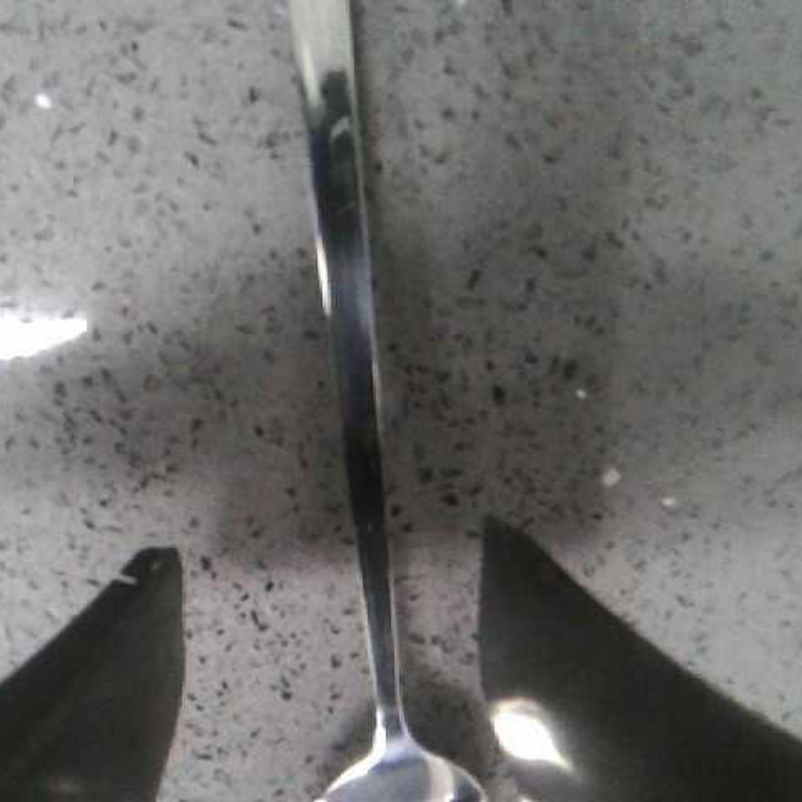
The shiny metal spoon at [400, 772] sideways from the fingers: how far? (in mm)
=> 12 mm right
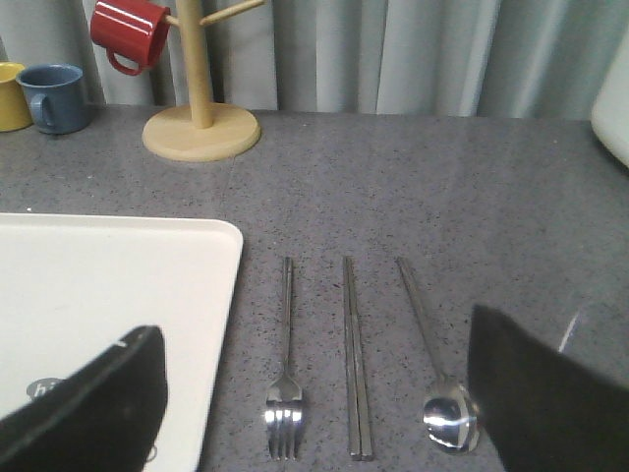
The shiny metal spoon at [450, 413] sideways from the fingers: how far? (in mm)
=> 89 mm right
